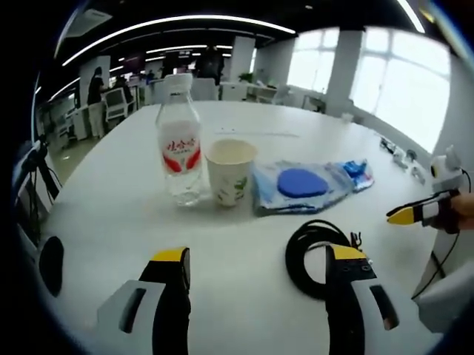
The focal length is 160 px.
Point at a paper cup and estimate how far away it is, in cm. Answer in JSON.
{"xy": [230, 171], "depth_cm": 18.2}
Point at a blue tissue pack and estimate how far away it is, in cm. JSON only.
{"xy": [356, 171], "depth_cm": 33.6}
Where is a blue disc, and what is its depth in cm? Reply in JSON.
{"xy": [295, 184], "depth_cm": 27.6}
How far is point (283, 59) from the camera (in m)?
3.665
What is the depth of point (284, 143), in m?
0.457
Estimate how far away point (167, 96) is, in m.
0.129
